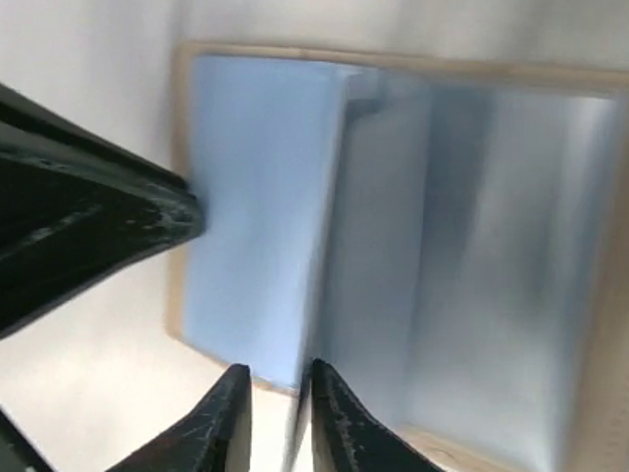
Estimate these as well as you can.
[INFO] the surface at 596,266 distance to camera: 139 mm
[INFO] greater camera distance (the surface at 244,217, the surface at 478,422): the surface at 244,217
[INFO] Euclidean distance the surface at 244,217 to the surface at 25,293: 66 mm
[INFO] the surface at 436,148 / the surface at 555,180 distance: 30 mm
[INFO] depth separation the surface at 555,180 to the surface at 134,188: 33 mm
